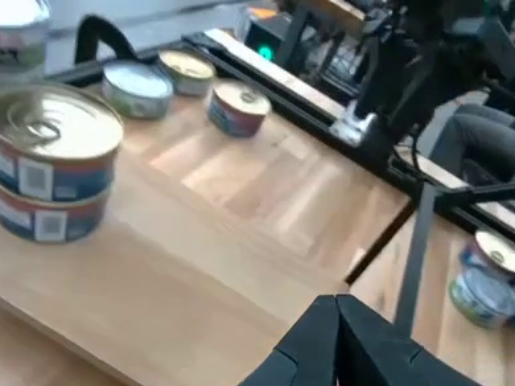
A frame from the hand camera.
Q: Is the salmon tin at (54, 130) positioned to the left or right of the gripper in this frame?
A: left
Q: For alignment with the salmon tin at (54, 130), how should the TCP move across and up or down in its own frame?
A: left 17.5cm, up 2.8cm
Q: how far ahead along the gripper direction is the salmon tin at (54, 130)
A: 19.5cm
